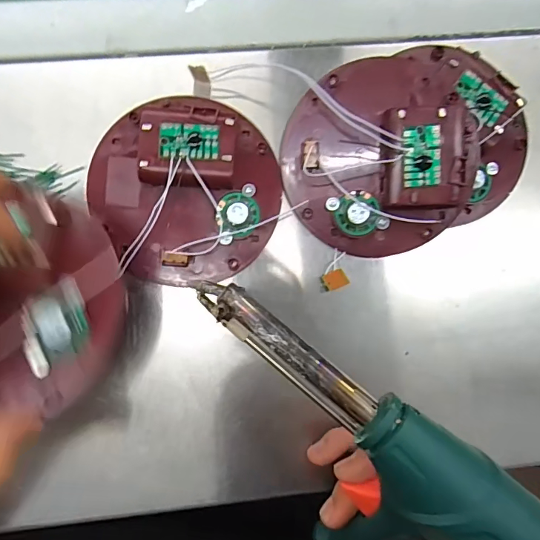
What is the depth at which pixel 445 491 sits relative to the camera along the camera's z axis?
0.565 feet

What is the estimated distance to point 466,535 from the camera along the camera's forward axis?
16.8 cm

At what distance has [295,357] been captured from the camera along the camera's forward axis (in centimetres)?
18.7

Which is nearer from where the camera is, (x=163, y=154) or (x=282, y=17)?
(x=163, y=154)

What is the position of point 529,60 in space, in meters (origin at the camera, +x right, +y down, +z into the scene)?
(0.184, -0.148, 0.308)

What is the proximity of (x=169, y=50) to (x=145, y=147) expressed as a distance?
77mm

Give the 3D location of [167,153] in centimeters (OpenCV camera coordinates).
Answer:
(-6.3, -7.1, 26.6)

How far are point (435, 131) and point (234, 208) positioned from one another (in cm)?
12.9

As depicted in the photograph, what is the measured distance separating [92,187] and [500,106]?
0.267 meters

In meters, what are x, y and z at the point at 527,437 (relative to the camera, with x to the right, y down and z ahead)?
(0.170, 0.110, 0.289)

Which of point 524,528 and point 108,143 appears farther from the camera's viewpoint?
point 108,143

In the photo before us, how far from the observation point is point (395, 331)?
1.157 ft

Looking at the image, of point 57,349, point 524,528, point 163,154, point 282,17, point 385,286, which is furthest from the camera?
point 385,286

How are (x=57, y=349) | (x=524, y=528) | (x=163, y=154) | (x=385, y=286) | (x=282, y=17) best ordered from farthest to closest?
1. (x=385, y=286)
2. (x=282, y=17)
3. (x=163, y=154)
4. (x=57, y=349)
5. (x=524, y=528)

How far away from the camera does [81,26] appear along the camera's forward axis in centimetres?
28.9

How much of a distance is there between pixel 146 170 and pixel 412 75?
0.578 ft

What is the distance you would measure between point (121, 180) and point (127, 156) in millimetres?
17

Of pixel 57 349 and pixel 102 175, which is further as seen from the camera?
pixel 102 175

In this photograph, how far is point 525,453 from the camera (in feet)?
0.934

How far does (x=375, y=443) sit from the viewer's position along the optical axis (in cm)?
17.7

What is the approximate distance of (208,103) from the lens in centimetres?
28.3

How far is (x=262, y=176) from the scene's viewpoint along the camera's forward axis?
29.0 cm
